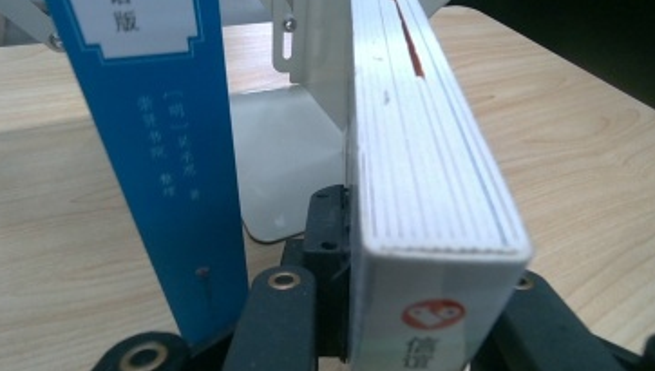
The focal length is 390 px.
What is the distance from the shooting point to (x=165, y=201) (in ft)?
0.331

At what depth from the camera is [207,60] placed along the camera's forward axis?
0.263 ft

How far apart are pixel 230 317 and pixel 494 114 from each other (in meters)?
0.254

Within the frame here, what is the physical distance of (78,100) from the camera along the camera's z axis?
0.869ft

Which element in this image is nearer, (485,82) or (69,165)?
(69,165)

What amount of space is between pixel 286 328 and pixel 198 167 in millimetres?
52

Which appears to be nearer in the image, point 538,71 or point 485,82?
point 485,82

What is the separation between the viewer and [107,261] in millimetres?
179

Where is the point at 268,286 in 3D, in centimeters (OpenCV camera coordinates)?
(-1.1, 1.9, 7.1)

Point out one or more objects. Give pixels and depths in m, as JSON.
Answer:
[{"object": "white book", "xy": [420, 205], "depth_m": 0.051}]

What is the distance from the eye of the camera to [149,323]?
0.160 m

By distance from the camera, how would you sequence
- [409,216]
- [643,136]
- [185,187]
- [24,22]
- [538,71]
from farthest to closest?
[538,71] → [643,136] → [24,22] → [185,187] → [409,216]

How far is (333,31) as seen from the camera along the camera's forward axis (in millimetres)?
244

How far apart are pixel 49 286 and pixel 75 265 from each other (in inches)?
0.50

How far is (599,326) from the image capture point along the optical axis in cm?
17.8

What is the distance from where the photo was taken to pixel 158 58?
7.6 centimetres

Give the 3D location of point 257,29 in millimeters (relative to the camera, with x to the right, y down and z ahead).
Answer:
(-65, -145, 371)

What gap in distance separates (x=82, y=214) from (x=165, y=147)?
0.453 feet
